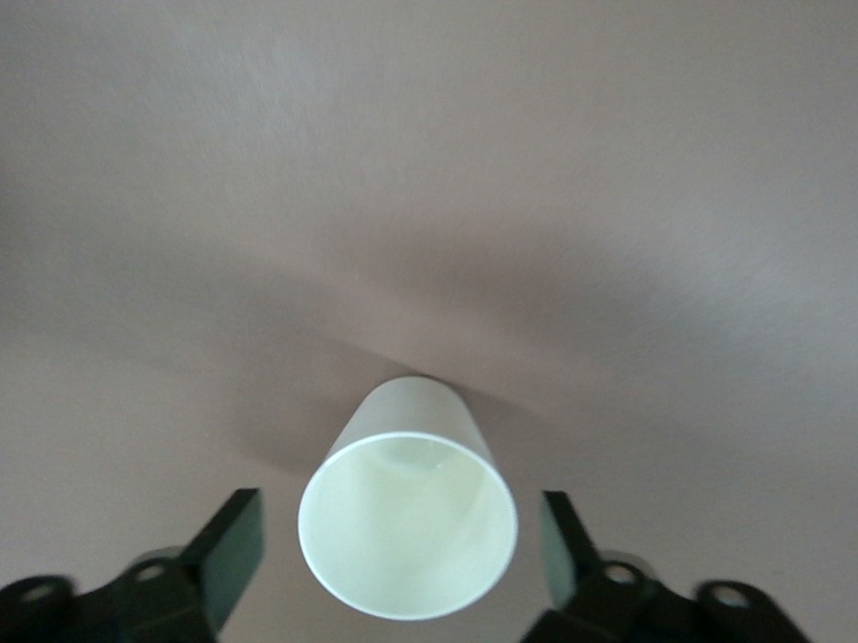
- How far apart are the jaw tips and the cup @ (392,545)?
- 5 centimeters, roughly.
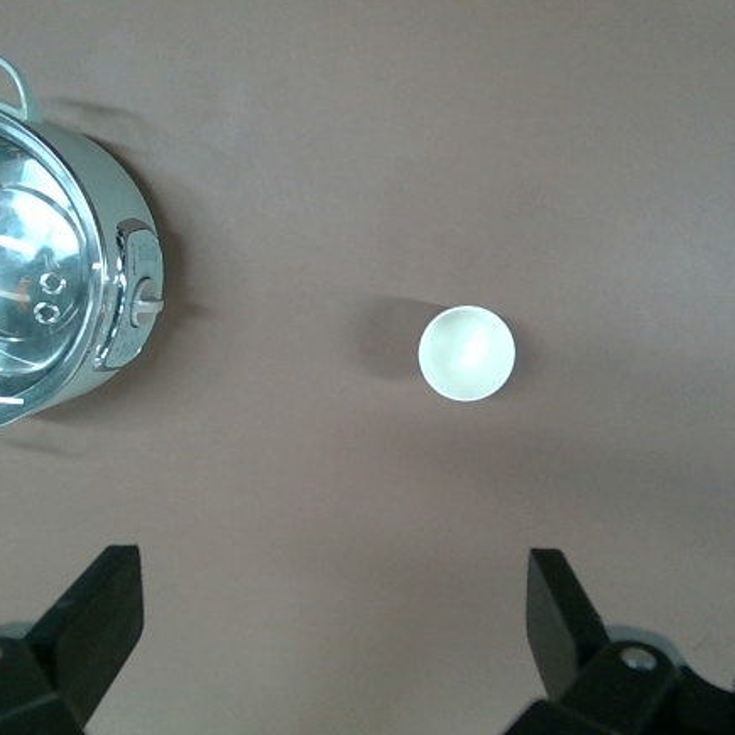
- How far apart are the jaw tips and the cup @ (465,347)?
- 39 centimeters, roughly.
